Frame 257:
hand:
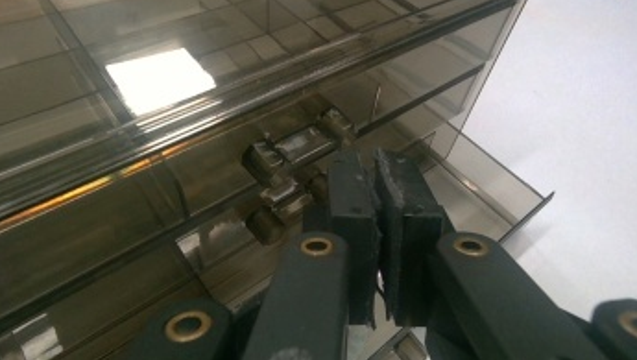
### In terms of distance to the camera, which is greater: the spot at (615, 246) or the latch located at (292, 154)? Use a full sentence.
Of the spot at (615, 246) and the latch located at (292, 154), the one farther from the camera is the spot at (615, 246).

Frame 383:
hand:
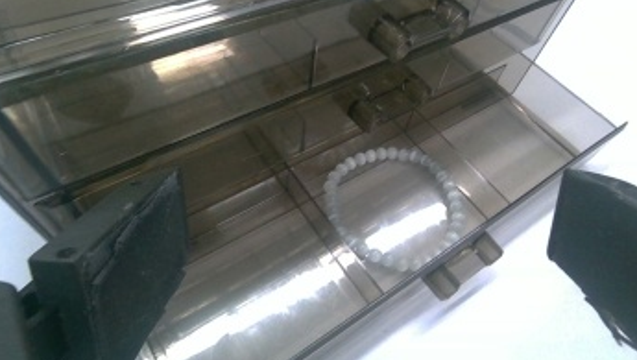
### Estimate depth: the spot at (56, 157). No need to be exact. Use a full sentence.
From the viewpoint of this photo, the spot at (56, 157) is 89 mm away.

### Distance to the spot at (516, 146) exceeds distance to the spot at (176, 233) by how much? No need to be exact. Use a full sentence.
From the camera, the spot at (516, 146) is more distant than the spot at (176, 233) by 126 mm.

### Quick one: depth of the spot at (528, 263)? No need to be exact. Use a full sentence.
Measured from the camera, the spot at (528, 263) is 178 mm away.

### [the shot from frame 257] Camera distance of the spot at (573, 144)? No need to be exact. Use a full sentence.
The camera is separated from the spot at (573, 144) by 257 mm.

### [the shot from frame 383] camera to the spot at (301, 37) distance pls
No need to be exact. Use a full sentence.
The spot at (301, 37) is at a depth of 105 mm.

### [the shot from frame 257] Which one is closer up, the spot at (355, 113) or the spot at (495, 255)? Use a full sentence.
The nearer to the camera, of the spot at (355, 113) and the spot at (495, 255), is the spot at (495, 255).

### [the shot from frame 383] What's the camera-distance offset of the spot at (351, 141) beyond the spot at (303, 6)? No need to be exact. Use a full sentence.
The depth gap between the spot at (303, 6) and the farther spot at (351, 141) is 97 mm.

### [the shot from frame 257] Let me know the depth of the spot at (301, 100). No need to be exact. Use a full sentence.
From where the picture was taken, the spot at (301, 100) is about 112 mm away.

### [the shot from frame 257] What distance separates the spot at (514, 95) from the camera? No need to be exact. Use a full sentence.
The depth of the spot at (514, 95) is 286 mm.

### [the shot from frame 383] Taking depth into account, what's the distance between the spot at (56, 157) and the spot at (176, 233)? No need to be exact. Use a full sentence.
The distance of the spot at (56, 157) from the spot at (176, 233) is about 32 mm.

